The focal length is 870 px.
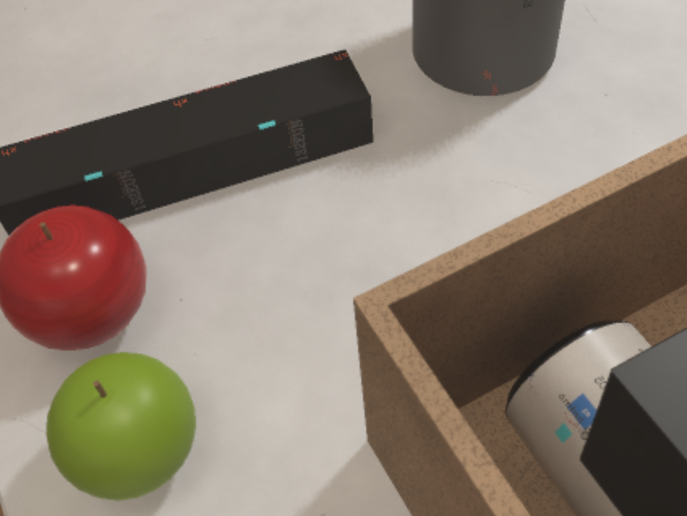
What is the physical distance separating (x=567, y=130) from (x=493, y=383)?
17.5 cm

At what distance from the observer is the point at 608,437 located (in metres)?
0.284

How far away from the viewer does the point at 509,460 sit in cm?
38.4

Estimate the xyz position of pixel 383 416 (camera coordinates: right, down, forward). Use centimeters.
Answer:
(1.5, 6.1, 33.9)

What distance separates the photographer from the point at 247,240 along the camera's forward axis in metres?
0.466

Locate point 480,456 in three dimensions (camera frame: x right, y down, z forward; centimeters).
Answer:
(4.1, 6.0, 26.3)

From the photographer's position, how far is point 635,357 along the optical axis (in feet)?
0.871

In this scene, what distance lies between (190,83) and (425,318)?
0.937 feet

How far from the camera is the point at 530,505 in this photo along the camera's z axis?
1.221 feet

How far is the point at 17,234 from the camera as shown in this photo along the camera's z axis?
0.402 meters

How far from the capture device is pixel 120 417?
35.0cm

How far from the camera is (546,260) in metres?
0.332

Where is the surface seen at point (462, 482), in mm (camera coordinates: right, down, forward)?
(37, 70, 271)

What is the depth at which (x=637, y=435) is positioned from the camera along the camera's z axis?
265mm
